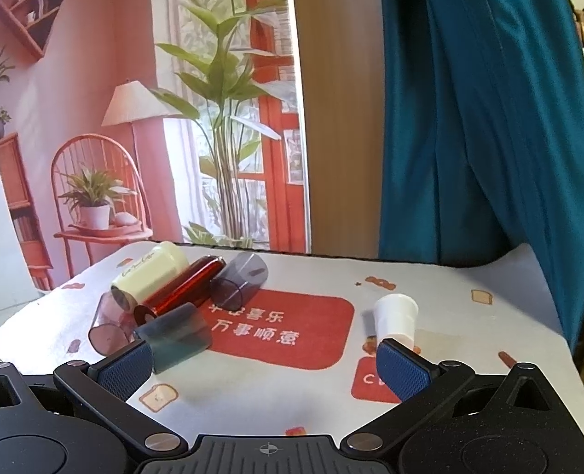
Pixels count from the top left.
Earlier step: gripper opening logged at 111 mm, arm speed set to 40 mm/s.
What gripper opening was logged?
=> 111 mm
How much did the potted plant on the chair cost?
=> I can't tell its price from a photo.
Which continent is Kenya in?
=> Kenya is in Africa.
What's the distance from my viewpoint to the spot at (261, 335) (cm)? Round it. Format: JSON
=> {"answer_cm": 47}
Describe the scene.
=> A black two-sided gripper reaches toward a pale surface with red patches and white Chinese characters. Several rounded objects lie clustered on the left, and a white one stands apart on the right. Behind are a pink wall, a lamp, plants and a long drape.
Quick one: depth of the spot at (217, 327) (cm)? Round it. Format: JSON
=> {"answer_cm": 50}
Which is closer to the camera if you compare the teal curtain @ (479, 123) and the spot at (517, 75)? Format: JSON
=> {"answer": "spot at (517, 75)"}
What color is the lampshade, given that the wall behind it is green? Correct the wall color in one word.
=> Pink
